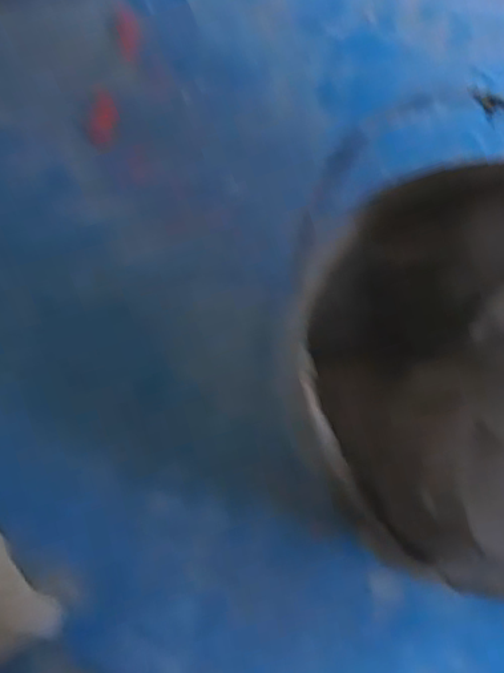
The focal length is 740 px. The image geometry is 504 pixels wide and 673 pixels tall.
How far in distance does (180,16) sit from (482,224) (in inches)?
22.51

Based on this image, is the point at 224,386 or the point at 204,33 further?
the point at 204,33

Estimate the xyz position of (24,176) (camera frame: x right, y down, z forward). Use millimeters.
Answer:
(-247, -172, 882)

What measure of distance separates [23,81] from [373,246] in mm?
562

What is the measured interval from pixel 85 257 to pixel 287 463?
0.31m

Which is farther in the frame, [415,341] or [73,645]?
[73,645]

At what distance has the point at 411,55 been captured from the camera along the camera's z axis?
91.8 cm

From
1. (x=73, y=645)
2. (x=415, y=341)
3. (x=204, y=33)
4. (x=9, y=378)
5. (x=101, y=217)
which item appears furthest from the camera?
(x=204, y=33)

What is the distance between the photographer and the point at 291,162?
2.849 ft

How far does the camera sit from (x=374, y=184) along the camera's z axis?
0.84 m

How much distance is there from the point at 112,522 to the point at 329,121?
51.3 cm

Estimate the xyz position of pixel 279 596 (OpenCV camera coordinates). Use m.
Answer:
(0.026, 0.245, 0.676)

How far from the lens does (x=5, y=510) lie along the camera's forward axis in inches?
28.52

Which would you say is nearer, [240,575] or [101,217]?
[240,575]

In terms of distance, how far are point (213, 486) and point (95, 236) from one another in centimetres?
30.2

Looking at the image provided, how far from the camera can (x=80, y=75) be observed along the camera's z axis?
938 mm

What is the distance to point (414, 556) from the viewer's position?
1.385ft

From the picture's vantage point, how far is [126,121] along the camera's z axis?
2.989 feet

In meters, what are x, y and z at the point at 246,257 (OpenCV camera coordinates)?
(-0.003, -0.081, 0.807)

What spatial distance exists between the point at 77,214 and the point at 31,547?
358 mm

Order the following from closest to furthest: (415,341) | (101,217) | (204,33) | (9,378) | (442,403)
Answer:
(442,403)
(415,341)
(9,378)
(101,217)
(204,33)

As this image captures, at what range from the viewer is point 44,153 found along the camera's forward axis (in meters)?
0.89

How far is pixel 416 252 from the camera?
552 millimetres
